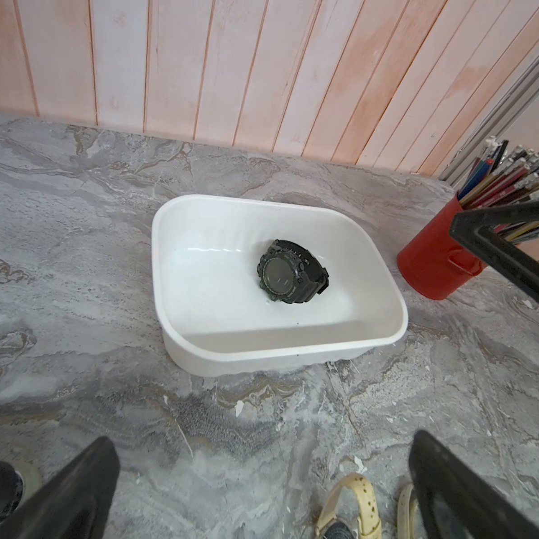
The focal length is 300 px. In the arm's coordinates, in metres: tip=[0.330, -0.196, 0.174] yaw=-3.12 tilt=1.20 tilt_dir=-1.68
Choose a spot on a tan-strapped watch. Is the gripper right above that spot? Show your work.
Tan-strapped watch: at (355, 481)
Spot straight below the gripper: (190, 504)
Gap right in the image ≈ 0.092 m
Gap up in the image ≈ 0.008 m
Image right, in the arm's axes = (cos(yaw), sin(yaw)) = (cos(-3.12), sin(-3.12)) = (-1.000, -0.022)
Image up, in the arm's axes = (-sin(yaw), cos(yaw)) = (0.022, -1.000)
Move = gap right × image right + gap up × image up = 0.092 × (-1.000, -0.022) + 0.008 × (0.022, -1.000) = (-0.092, -0.010) m
New position = tip + move = (0.330, -0.196) + (-0.092, -0.010) = (0.238, -0.206) m
Length of the move = √((-0.092)² + (-0.010)²) = 0.093 m
Lined up (within 0.02 m)? 0.093 ≥ 0.02, so no
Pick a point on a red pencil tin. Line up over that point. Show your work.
Red pencil tin: at (436, 264)
Spot straight below the gripper: (190, 504)
Gap right in the image ≈ 0.273 m
Gap up in the image ≈ 0.243 m
Image right, in the arm's axes = (cos(yaw), sin(yaw)) = (cos(-3.12), sin(-3.12)) = (-1.000, -0.022)
Image up, in the arm's axes = (-sin(yaw), cos(yaw)) = (0.022, -1.000)
Move = gap right × image right + gap up × image up = 0.273 × (-1.000, -0.022) + 0.243 × (0.022, -1.000) = (-0.268, -0.249) m
New position = tip + move = (0.330, -0.196) + (-0.268, -0.249) = (0.062, -0.445) m
Length of the move = √((-0.268)² + (-0.249)²) = 0.366 m
Already lined up (within 0.02 m)? 0.366 ≥ 0.02, so no
